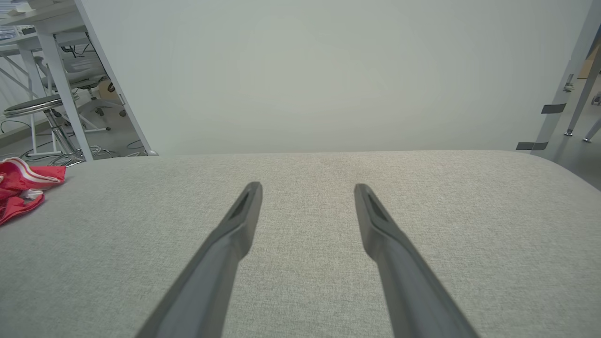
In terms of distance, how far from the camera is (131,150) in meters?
1.572

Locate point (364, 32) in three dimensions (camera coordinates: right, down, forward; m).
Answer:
(0.141, -0.300, 0.498)

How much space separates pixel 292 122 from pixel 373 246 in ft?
1.967

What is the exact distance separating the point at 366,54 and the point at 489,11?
9.50 inches

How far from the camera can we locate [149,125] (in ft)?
2.618

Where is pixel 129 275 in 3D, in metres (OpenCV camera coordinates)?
(-0.181, 0.114, 0.238)

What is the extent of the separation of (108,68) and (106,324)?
803 millimetres

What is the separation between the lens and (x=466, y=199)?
0.952 ft

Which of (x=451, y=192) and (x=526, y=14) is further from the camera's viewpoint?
(x=526, y=14)

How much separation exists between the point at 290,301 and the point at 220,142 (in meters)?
0.648

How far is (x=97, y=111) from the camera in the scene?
90.70 inches

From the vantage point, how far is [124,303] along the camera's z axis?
214 millimetres

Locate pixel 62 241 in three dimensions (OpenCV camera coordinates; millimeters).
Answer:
(-318, 99, 293)

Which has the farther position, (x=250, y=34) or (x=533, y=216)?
(x=250, y=34)

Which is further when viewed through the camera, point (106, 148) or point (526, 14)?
point (106, 148)

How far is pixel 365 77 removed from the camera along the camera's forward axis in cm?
54.8

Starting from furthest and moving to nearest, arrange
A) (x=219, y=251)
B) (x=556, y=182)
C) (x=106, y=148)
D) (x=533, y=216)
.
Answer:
(x=106, y=148)
(x=556, y=182)
(x=533, y=216)
(x=219, y=251)

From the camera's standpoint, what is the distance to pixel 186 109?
28.41 inches

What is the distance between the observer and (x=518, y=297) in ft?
0.604

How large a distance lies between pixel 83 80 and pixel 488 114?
9.476 feet

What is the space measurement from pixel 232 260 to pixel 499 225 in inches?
12.00

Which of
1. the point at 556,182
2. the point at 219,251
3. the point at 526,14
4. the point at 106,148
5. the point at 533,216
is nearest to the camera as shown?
the point at 219,251

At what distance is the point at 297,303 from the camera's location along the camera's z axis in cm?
19.9
